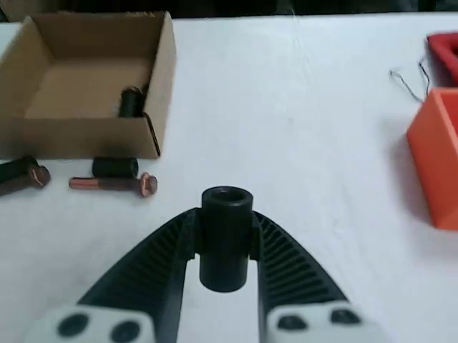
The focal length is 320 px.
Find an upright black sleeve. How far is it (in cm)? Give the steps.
Pixel: (225, 244)
Opposite edges: (225, 292), (233, 186)
Apparent size = √((233 − 225)² + (292 − 186)²) = 106 px
Actual size ≈ 4.4 cm
Distance from the camera = focal length × actual size / apparent size = 320 × 4.4 / 106 = 13.3 cm
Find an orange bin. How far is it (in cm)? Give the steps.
Pixel: (436, 164)
Opposite edges: (432, 89), (432, 223)
Apparent size = 223 − 89 = 134 px
Actual size ≈ 11.0 cm
Distance from the camera = focal length × actual size / apparent size = 320 × 11.0 / 134 = 26.3 cm
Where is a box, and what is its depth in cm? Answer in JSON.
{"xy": [161, 79], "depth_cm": 29.6}
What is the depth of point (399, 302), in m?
0.22
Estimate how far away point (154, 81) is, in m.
0.28
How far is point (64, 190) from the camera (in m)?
0.28
